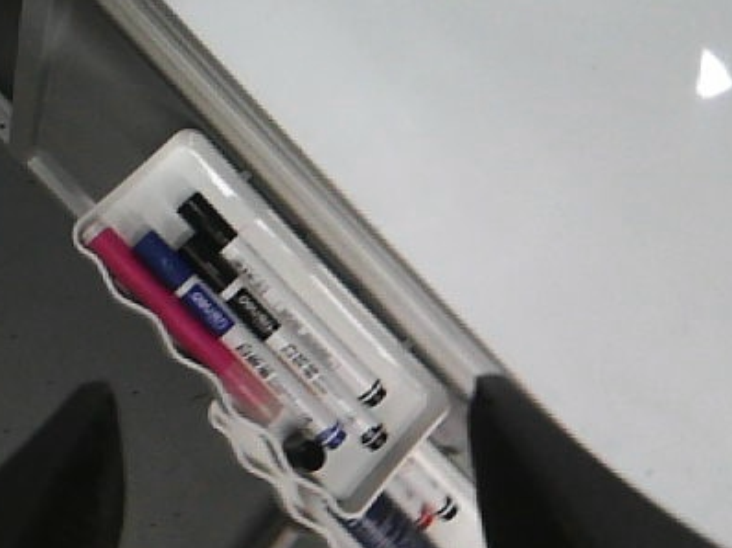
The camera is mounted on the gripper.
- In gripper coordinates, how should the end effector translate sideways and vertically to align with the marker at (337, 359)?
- right by 20mm and down by 168mm
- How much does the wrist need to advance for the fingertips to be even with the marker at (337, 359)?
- 303mm
